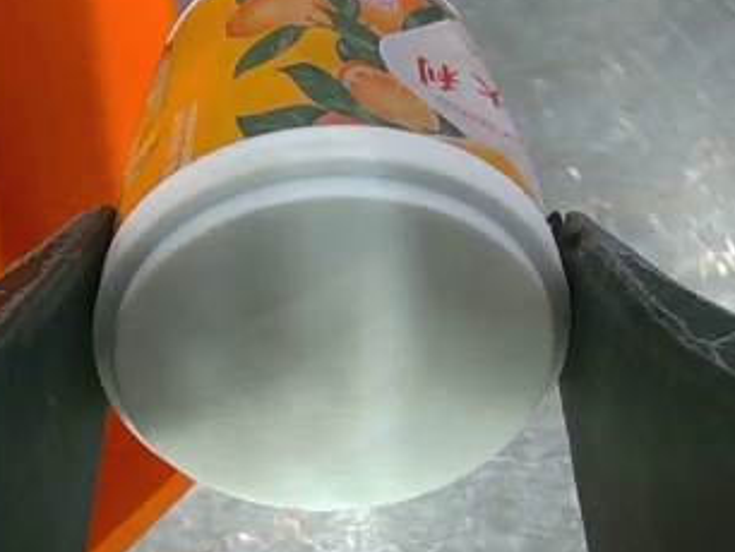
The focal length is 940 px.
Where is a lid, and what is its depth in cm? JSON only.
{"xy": [332, 315], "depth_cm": 12.1}
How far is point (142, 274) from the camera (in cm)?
11.9
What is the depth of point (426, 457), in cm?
13.4
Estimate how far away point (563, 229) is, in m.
0.139
